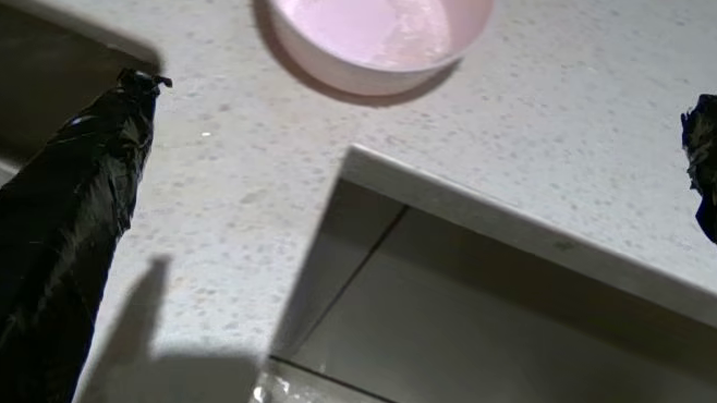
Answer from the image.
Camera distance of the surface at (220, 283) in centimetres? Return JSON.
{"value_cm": 33.7}
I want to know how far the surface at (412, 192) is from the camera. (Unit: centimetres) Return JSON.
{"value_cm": 38.6}
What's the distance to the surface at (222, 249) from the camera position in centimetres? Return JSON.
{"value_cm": 34.2}
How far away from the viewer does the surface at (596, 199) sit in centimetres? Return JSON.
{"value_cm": 39.5}
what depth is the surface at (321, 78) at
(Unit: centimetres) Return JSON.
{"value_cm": 37.4}
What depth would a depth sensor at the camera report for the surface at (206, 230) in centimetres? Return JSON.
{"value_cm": 34.4}
